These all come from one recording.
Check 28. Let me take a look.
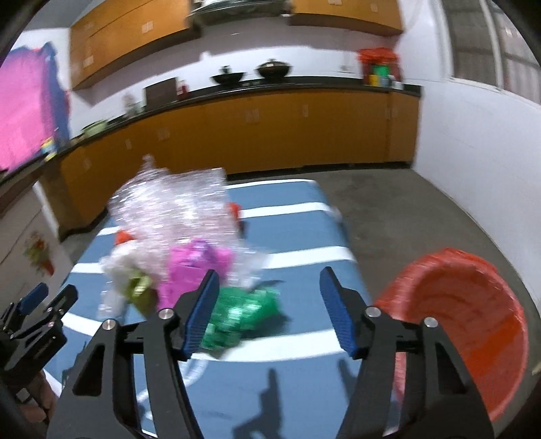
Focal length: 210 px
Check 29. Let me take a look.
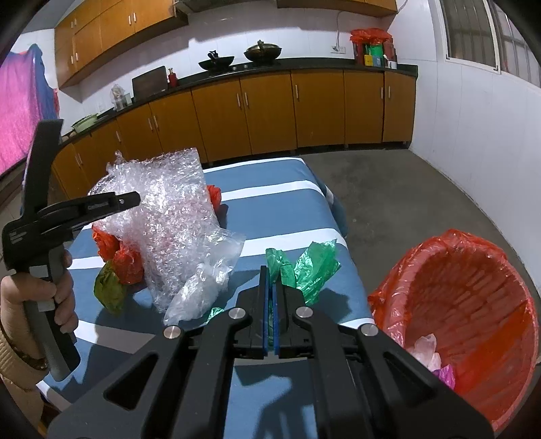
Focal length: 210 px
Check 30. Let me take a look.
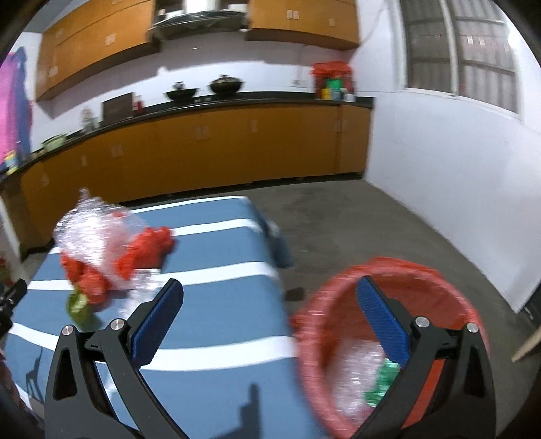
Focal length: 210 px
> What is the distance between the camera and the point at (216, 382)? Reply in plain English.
Estimated at 154 mm.
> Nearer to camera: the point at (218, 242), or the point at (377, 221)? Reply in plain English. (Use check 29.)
The point at (218, 242).
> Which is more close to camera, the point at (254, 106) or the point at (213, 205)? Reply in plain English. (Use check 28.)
That would be the point at (213, 205).
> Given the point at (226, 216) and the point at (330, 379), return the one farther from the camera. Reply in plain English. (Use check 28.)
Farther: the point at (226, 216)
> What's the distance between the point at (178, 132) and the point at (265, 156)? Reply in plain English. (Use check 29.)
approx 761 mm
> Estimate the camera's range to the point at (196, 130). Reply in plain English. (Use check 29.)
1473 mm from the camera.
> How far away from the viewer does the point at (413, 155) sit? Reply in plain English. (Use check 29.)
1553 mm or so.
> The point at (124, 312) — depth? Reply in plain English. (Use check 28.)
218 mm, roughly.
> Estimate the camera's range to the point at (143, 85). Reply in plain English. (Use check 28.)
Roughly 1596 mm from the viewpoint.
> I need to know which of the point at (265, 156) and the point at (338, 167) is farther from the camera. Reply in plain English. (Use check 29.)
The point at (265, 156) is more distant.
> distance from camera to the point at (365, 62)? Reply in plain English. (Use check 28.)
It's roughly 1481 mm from the lens.
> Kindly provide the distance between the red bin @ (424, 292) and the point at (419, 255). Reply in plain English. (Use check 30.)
It's about 972 mm.
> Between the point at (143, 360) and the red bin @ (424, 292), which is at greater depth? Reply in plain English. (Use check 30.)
It would be the red bin @ (424, 292).
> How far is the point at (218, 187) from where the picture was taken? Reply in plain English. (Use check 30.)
Its depth is about 1786 mm.
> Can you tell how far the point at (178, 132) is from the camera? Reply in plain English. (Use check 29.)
1458 mm, roughly.
